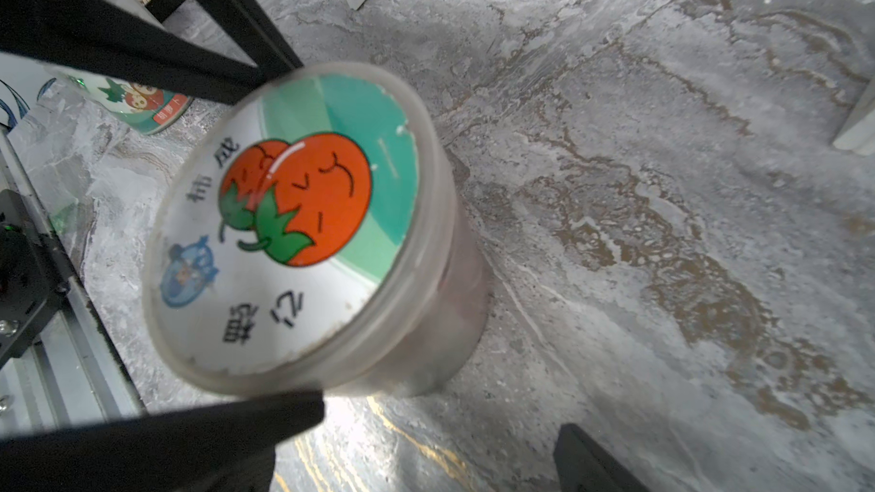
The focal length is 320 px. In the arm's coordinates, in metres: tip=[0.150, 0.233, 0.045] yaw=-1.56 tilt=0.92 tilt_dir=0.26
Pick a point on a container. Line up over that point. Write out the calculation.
Container: pixel (316, 278)
Where the gripper would land: (450, 436)
Error right in the image ≈ -0.010 m
Error up in the image ≈ 0.033 m
Image right, in the arm's axes = (cos(yaw), sin(yaw)) = (cos(-1.56), sin(-1.56)) = (0.011, -1.000)
Image up, in the arm's axes = (-sin(yaw), cos(yaw)) = (1.000, 0.011)
Move = error right × image right + error up × image up = -0.010 × (0.011, -1.000) + 0.033 × (1.000, 0.011) = (0.033, 0.010) m
New position = tip + move = (0.150, 0.233) + (0.033, 0.010) = (0.183, 0.243) m
Length of the move = √(0.033² + 0.010²) = 0.034 m
Lined up already (within 0.02 m)? 0.034 ≥ 0.02, so no
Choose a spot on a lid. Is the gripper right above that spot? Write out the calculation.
Lid: pixel (287, 212)
Where the gripper would land: (450, 436)
Error right in the image ≈ -0.019 m
Error up in the image ≈ 0.049 m
Image right, in the arm's axes = (cos(yaw), sin(yaw)) = (cos(-1.56), sin(-1.56)) = (0.011, -1.000)
Image up, in the arm's axes = (-sin(yaw), cos(yaw)) = (1.000, 0.011)
Move = error right × image right + error up × image up = -0.019 × (0.011, -1.000) + 0.049 × (1.000, 0.011) = (0.049, 0.020) m
New position = tip + move = (0.150, 0.233) + (0.049, 0.020) = (0.199, 0.253) m
Length of the move = √(0.049² + 0.020²) = 0.053 m
Lined up (within 0.02 m)? 0.053 ≥ 0.02, so no
